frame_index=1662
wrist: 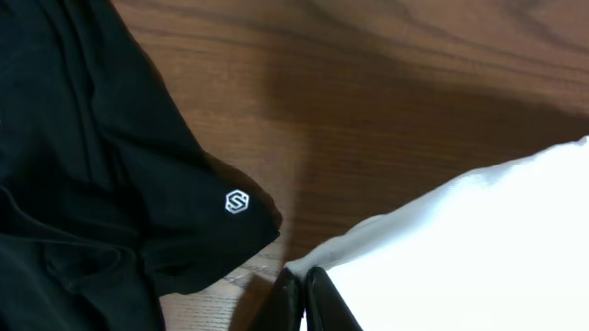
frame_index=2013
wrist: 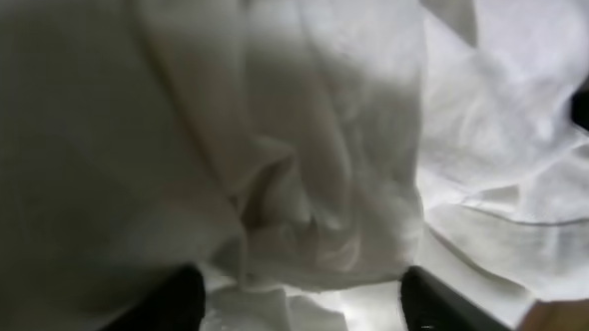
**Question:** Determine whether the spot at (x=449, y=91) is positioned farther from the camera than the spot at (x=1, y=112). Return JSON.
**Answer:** {"answer": true}

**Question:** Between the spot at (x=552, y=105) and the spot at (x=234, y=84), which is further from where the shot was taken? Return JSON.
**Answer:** {"answer": "spot at (x=552, y=105)"}

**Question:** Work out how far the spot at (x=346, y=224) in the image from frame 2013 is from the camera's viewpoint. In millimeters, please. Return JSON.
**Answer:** {"answer_mm": 106}

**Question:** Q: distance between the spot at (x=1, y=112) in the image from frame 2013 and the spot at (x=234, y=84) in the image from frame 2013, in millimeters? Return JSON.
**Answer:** {"answer_mm": 56}

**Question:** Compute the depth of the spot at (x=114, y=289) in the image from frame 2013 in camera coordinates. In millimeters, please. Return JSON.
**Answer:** {"answer_mm": 95}

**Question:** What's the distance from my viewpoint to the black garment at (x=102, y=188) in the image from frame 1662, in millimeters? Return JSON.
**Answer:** {"answer_mm": 233}

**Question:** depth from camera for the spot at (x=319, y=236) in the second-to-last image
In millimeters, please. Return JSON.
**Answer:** {"answer_mm": 259}

